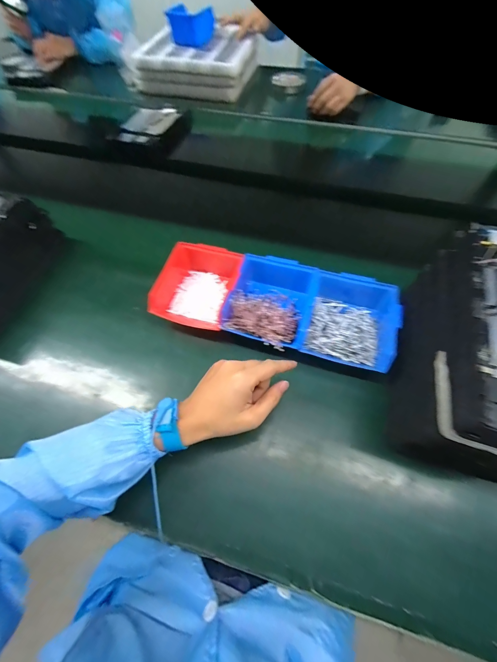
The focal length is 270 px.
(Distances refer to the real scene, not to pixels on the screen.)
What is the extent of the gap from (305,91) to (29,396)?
3.680 feet

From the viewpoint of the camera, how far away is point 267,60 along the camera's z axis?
968 mm

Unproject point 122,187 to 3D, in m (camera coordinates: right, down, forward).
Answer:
(-0.379, -0.431, 0.801)

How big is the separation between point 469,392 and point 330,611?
1.269 ft

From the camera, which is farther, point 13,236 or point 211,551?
point 13,236

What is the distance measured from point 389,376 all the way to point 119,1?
4.935 ft

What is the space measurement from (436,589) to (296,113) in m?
1.197

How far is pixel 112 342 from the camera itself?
0.444m

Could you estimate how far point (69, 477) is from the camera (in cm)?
26.1

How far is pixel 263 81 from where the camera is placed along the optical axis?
1.004 m

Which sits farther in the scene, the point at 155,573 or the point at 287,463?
the point at 155,573

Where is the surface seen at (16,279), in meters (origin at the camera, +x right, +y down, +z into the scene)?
(-0.427, -0.096, 0.491)

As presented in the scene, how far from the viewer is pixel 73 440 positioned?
0.961ft

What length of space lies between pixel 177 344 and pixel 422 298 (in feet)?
1.243

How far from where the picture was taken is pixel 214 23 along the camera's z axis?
863 millimetres

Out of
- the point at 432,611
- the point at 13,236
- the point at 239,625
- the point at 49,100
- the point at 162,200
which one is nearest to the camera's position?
the point at 432,611

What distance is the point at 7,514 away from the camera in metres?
0.240

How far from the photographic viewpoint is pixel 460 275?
29.8 centimetres

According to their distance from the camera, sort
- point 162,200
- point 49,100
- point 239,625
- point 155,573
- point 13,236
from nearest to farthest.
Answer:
point 239,625
point 155,573
point 13,236
point 162,200
point 49,100

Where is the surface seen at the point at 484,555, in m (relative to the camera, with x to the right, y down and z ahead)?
(0.261, 0.249, 0.296)

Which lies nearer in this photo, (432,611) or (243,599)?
(432,611)

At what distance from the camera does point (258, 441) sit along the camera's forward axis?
0.358 metres

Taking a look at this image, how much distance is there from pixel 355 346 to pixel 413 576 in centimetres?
27.2
